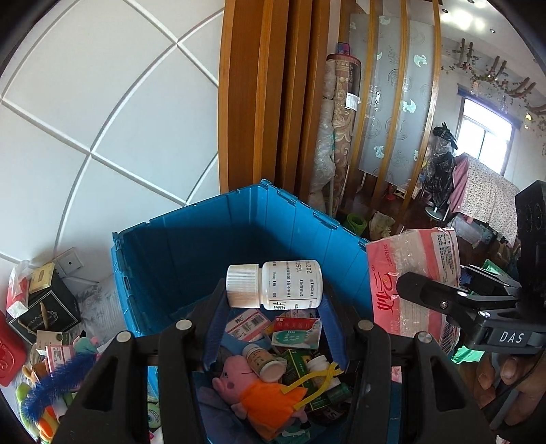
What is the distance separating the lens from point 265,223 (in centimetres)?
58.4

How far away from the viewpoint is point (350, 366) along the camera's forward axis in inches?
2.45

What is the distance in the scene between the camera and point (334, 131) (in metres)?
1.038

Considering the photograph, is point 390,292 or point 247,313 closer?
point 390,292

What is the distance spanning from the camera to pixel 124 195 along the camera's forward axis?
54.8cm

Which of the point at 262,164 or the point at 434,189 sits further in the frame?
the point at 434,189

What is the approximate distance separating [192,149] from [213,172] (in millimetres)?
141

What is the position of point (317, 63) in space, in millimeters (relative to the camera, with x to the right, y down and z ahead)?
(189, -715, 663)

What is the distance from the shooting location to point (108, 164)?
1.515ft

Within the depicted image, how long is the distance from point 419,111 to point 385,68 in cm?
34.6

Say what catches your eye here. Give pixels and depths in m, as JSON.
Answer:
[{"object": "small capped bottle", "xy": [264, 360], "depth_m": 0.351}, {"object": "orange dress", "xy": [259, 393], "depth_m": 0.304}, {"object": "open blue crate", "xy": [205, 246], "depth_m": 0.520}]

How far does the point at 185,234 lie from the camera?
467 mm

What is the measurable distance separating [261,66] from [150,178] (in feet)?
1.740

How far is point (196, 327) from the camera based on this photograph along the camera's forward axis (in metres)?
0.076

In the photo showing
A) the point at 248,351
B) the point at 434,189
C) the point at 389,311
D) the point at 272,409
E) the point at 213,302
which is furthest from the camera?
the point at 434,189

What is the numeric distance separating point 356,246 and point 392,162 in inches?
42.61

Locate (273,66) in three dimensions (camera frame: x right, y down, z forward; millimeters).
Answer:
(4, -555, 543)

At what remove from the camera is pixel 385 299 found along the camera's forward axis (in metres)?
0.129
